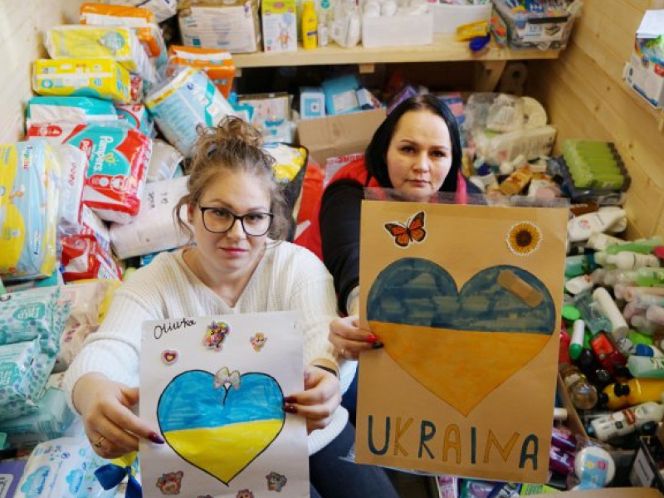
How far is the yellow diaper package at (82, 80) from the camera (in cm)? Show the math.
Opposite edges: (31, 72), (131, 82)
Physical size ≈ 34.5 cm
Size in the image = √((131 - 31)² + (82 - 72)²) = 100 px
Focal length ≈ 610 px
Distance = focal length × physical size / size in the image = 610 × 34.5 / 100 = 210.4 cm
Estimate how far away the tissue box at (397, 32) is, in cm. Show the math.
Opposite edges: (361, 33), (433, 28)
Physical size ≈ 33.7 cm
Size in the image = √((433 - 361)² + (33 - 28)²) = 72 px
Distance = focal length × physical size / size in the image = 610 × 33.7 / 72 = 285.5 cm
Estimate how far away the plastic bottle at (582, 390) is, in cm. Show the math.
Opposite edges: (561, 368), (594, 408)
Physical size ≈ 14.2 cm
Size in the image = √((594 - 561)² + (408 - 368)²) = 52 px
Distance = focal length × physical size / size in the image = 610 × 14.2 / 52 = 166.6 cm
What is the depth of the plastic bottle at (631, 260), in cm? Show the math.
Opposite edges: (596, 260), (659, 260)
Physical size ≈ 20.1 cm
Size in the image = 659 - 596 = 63 px
Distance = focal length × physical size / size in the image = 610 × 20.1 / 63 = 194.6 cm
